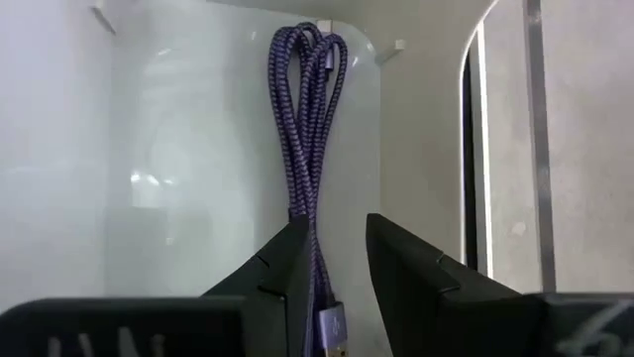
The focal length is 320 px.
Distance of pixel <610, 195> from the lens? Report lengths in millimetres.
1246 millimetres

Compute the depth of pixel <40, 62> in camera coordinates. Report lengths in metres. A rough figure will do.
0.13 metres

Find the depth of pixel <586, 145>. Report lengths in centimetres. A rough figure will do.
123 centimetres

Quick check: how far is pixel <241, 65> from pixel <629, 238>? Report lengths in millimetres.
1713 millimetres

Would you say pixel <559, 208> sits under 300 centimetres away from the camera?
yep

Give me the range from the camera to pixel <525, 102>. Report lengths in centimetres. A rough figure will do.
116 centimetres

